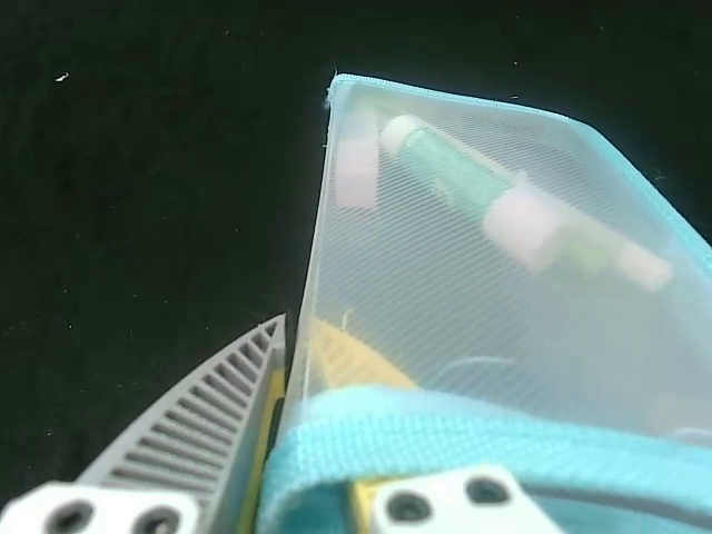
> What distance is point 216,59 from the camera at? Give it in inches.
11.8 in
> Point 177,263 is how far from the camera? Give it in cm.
27.1 cm
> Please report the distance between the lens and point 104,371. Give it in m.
0.258 m
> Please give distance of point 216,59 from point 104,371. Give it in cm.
18.5 cm
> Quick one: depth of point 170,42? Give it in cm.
29.8 cm
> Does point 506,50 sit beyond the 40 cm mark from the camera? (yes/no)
no
